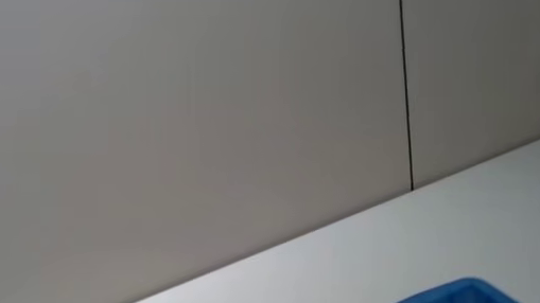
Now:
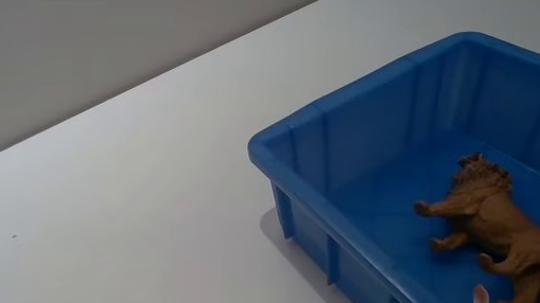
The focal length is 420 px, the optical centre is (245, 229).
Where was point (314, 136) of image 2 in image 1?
out of view
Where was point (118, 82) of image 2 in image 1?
[202, 266]
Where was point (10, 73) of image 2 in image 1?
[123, 259]
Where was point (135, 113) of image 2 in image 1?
[210, 297]
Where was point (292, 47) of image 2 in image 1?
[345, 250]
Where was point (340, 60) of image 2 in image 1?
[384, 268]
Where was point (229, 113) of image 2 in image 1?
out of view
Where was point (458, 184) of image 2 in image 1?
out of view
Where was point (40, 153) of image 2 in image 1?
out of view
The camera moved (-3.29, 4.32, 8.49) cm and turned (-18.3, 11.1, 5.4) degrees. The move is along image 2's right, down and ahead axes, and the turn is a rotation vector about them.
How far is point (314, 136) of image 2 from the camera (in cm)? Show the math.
Match in image 1: out of view, so can't triangulate
Depth ≈ 25.1 cm
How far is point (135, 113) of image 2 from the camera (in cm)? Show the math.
Match in image 1: (210, 297)
Lens distortion: small
Corrected for the turn = (210, 297) rotated by (18.3, -11.1, -5.4) degrees = (126, 169)
Parallax in y = 169 - 113 = 56 px
Pixels from centre = 169 - 229 = -60 px
Depth = (focal length × move down - pixels from centre × move ahead) / parallax = (420 × 4.32 - (-60) × 8.49) / 56 = (1814.4 - (-509.4)) / 56 = 2323.8 / 56 = 41.5 cm
